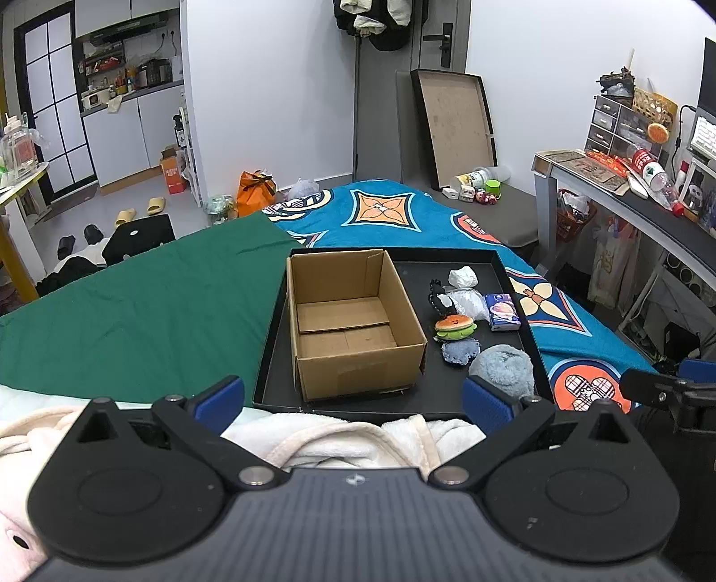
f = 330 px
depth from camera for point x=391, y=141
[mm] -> 1626 mm.
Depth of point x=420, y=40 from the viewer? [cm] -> 114.7 cm.
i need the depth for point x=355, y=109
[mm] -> 1762 mm.
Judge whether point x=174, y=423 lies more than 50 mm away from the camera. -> Yes.
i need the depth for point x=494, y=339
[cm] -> 51.6 cm.
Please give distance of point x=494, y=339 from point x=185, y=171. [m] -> 2.140 m.
